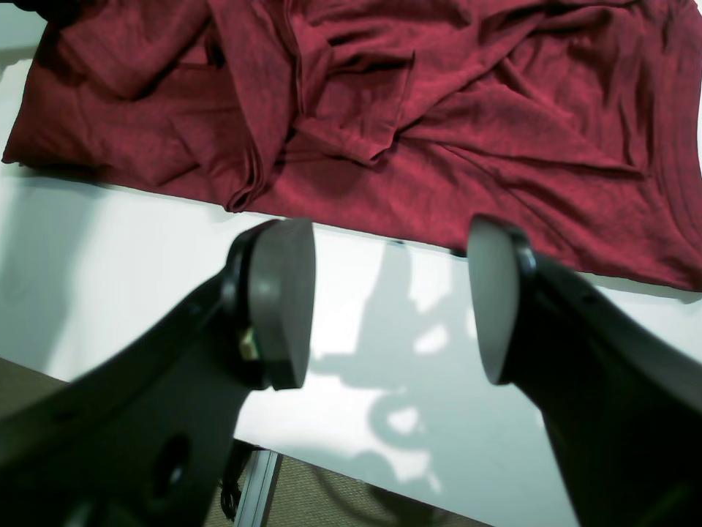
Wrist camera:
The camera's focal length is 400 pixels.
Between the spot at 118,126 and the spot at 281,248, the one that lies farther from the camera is the spot at 118,126.
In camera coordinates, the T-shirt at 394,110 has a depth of twenty-eight centimetres.
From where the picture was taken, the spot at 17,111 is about thirty-three centimetres away.
